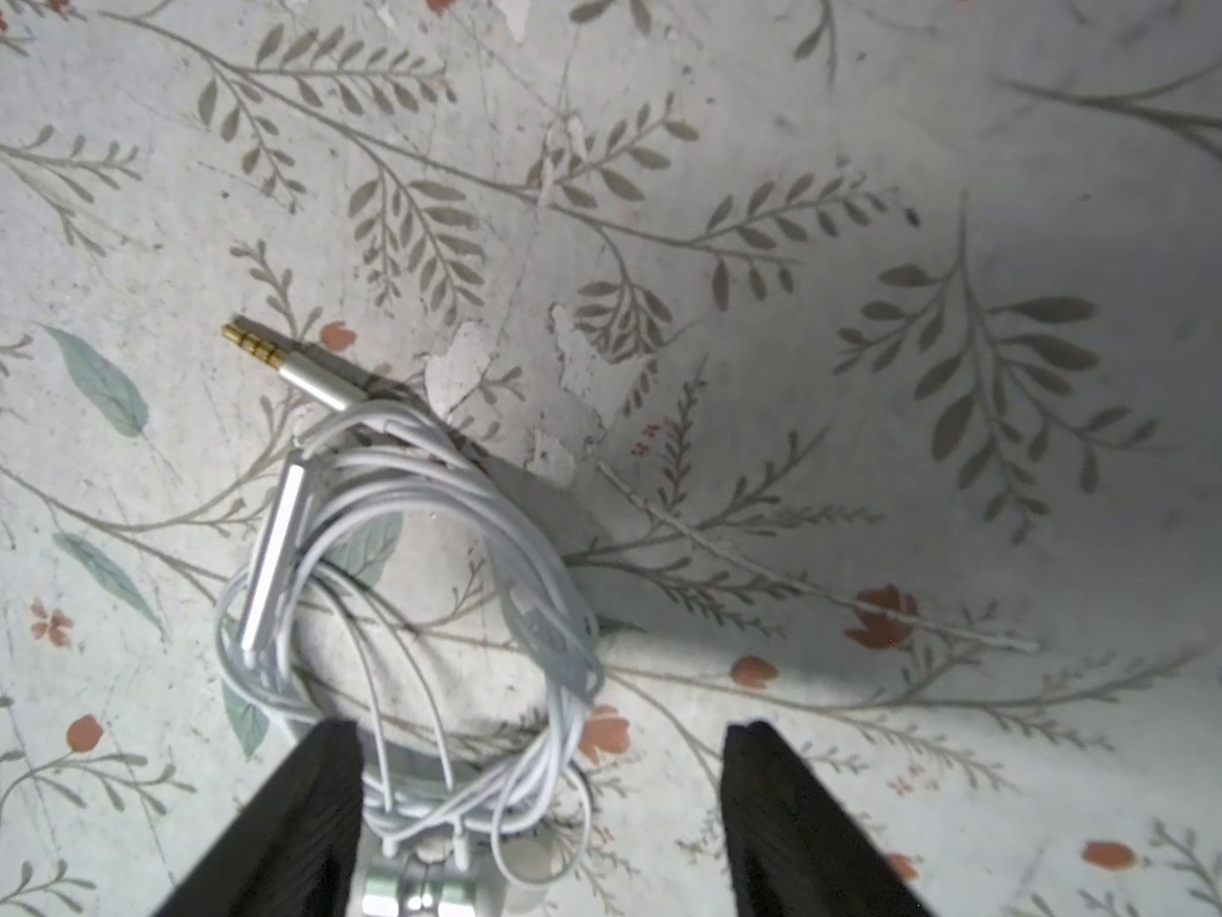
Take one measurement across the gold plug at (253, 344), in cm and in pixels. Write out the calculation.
Actual span ≈ 1.3 cm
Edge pixels: (224, 327), (284, 363)
Span in pixels = √((284 − 224)² + (363 − 327)²) = 70 px
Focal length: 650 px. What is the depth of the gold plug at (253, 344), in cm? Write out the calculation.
Distance from the camera = focal length × actual span / span in pixels = 650 × 1.3 / 70 = 12.1 cm
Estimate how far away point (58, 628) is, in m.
0.144
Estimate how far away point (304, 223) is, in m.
0.118
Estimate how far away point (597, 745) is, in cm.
13.0
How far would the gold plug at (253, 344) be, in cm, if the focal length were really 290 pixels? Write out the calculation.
Distance from the camera = focal length × actual span / span in pixels = 290 × 1.3 / 70 = 5.4 cm
